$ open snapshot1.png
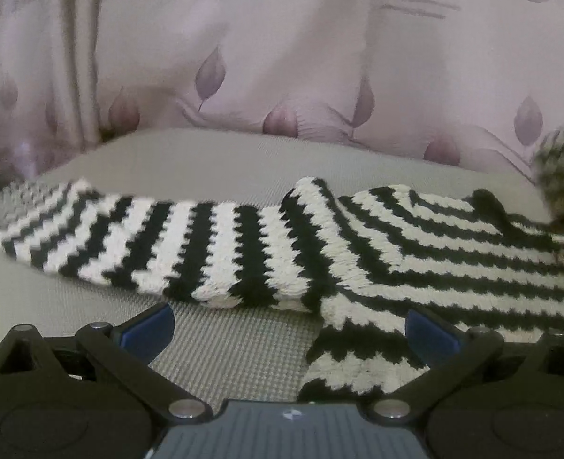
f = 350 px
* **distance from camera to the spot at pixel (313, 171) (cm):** 38.7
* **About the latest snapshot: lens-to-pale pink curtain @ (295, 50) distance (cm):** 45.3
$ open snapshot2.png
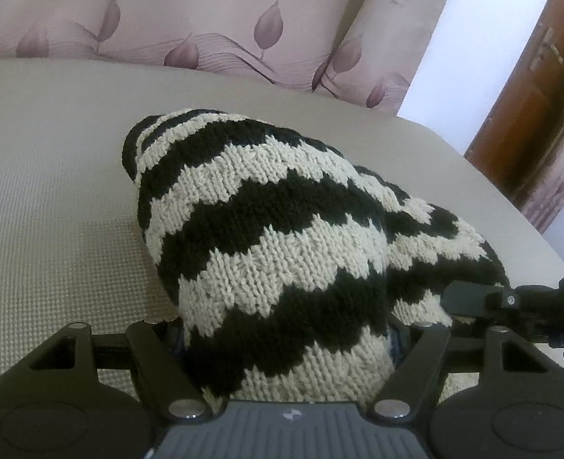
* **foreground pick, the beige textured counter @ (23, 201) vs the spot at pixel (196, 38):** beige textured counter @ (23, 201)
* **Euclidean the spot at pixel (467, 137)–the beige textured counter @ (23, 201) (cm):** 112.9
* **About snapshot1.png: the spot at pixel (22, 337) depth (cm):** 7.3
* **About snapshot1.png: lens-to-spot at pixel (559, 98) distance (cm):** 38.5
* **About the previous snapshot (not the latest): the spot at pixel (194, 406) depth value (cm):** 6.2
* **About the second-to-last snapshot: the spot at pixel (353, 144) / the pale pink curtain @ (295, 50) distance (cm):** 16.1
